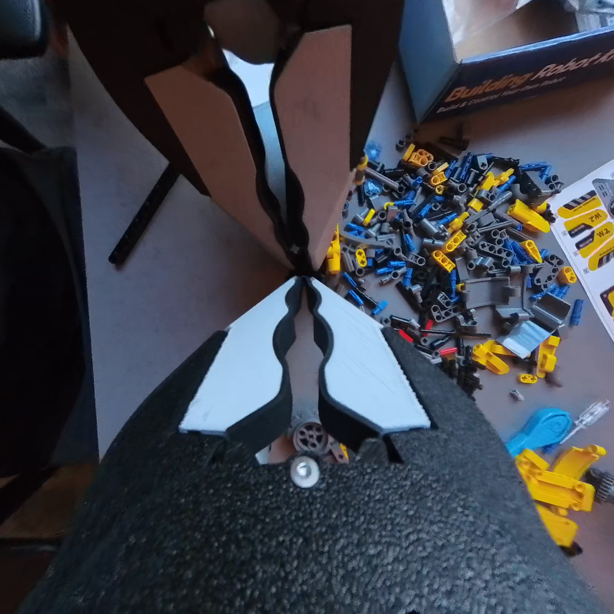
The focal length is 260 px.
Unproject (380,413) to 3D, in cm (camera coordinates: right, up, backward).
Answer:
(1.9, -2.8, -6.7)

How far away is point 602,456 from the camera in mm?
237

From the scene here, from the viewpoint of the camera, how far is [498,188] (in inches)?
8.85

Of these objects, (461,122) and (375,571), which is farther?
(461,122)

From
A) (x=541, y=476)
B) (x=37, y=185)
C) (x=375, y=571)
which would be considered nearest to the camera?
(x=375, y=571)

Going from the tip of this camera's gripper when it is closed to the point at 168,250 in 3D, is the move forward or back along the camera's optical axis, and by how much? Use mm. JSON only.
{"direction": "forward", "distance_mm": 67}

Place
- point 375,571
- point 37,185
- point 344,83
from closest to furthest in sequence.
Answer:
point 375,571
point 344,83
point 37,185

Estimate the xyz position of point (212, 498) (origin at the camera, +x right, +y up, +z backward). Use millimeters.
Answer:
(-18, -35, -48)

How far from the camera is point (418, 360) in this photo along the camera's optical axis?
84mm

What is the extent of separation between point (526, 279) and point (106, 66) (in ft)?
0.957

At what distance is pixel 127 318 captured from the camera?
220mm

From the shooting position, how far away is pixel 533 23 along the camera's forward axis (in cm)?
22.1

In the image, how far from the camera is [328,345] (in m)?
0.101

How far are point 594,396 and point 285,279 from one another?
30.1 centimetres

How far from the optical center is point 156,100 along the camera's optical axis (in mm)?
85

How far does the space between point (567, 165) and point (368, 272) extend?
0.663ft

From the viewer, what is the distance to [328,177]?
10.5 cm

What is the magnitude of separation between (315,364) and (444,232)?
0.159 metres

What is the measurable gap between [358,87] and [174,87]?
2.32 inches

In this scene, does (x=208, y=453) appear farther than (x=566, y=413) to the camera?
No

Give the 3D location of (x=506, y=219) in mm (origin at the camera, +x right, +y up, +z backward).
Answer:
(172, 75, -222)

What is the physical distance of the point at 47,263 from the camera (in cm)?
27.1

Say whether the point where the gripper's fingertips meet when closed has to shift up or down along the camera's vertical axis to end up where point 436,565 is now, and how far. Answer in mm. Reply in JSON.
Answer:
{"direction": "down", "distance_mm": 55}

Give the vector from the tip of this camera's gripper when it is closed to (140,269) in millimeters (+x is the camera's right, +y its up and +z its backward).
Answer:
(-141, 18, -66)

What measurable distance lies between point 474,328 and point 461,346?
19mm

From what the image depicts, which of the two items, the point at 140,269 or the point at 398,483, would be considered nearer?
the point at 398,483

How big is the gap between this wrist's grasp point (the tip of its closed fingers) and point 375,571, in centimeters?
12.6
